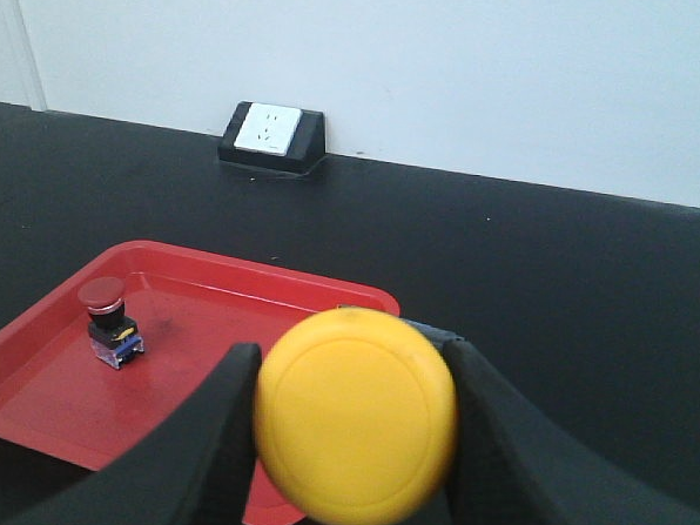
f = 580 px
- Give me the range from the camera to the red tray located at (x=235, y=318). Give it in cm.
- around 58.4 centimetres
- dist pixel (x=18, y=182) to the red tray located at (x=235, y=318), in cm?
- around 47.9 centimetres
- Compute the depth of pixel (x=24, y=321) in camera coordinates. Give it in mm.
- around 533 millimetres
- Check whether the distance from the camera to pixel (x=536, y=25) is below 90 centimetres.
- yes
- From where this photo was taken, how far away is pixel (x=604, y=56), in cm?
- around 72.4 centimetres
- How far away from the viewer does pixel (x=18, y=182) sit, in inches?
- around 33.2 inches
